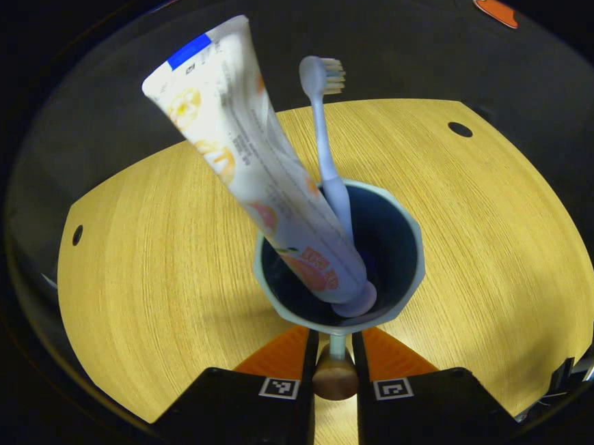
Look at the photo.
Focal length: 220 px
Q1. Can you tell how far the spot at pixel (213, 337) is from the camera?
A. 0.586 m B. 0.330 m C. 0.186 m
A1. C

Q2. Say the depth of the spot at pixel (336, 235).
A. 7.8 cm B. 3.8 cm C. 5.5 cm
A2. A

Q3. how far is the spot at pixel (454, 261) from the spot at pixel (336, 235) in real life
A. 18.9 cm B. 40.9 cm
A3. A

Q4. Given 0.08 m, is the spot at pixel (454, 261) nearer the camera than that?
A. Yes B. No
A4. B

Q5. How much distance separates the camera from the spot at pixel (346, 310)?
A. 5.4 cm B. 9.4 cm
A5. B

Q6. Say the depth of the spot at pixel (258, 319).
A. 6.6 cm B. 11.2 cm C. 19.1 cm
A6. C

